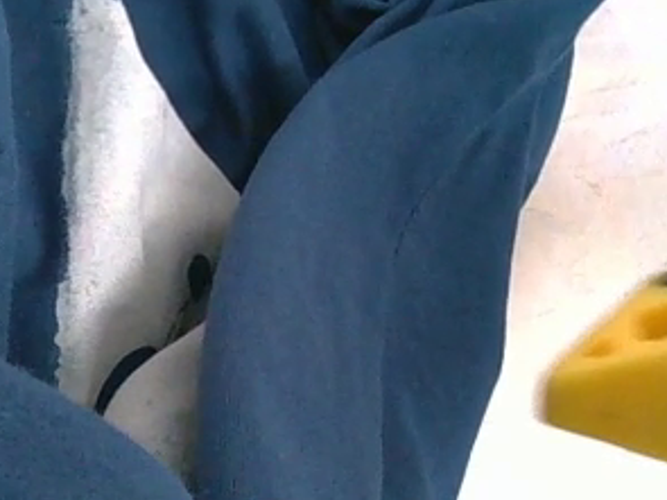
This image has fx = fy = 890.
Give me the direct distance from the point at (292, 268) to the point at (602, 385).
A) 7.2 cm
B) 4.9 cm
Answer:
A
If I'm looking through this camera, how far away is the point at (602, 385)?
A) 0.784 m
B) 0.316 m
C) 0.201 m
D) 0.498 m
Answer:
C
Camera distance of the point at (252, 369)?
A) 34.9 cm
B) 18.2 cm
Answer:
B
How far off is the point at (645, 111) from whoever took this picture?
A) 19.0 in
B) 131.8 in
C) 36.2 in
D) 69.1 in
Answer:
A
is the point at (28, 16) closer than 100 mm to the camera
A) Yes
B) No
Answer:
B
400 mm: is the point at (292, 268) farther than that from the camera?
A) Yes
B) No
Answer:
B
